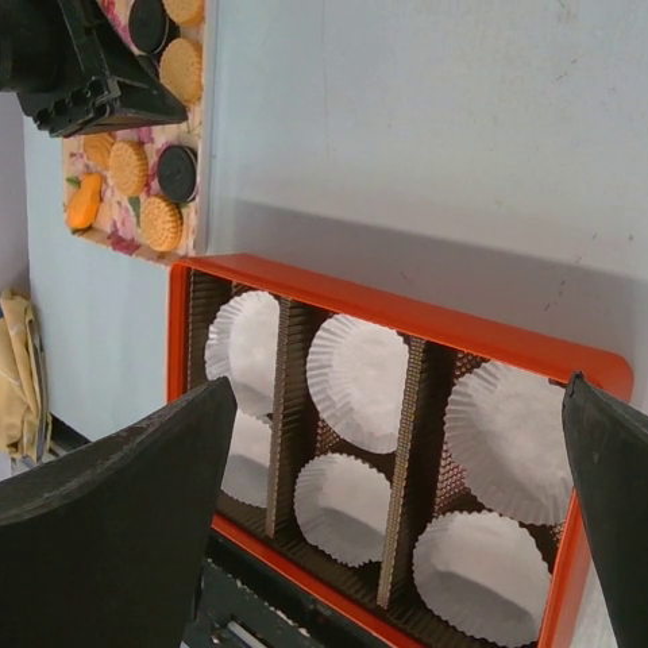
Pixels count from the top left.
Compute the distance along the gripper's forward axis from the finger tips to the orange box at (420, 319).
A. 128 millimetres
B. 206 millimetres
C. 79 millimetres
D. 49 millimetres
A. 128 millimetres

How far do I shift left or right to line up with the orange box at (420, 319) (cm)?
Right by 1.2 centimetres

